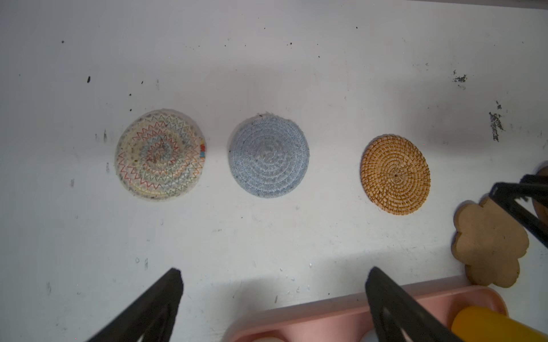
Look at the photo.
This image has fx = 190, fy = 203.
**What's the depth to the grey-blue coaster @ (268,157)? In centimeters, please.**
25.5 cm

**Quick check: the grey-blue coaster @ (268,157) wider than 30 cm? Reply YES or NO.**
NO

